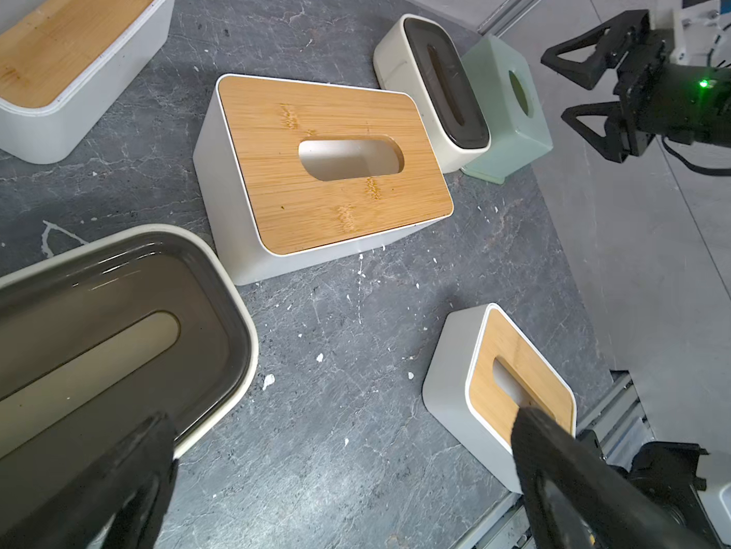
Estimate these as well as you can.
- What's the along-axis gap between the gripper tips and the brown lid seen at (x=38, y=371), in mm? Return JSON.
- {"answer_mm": 61}
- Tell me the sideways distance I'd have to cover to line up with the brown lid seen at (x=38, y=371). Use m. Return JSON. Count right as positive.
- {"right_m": -0.150}
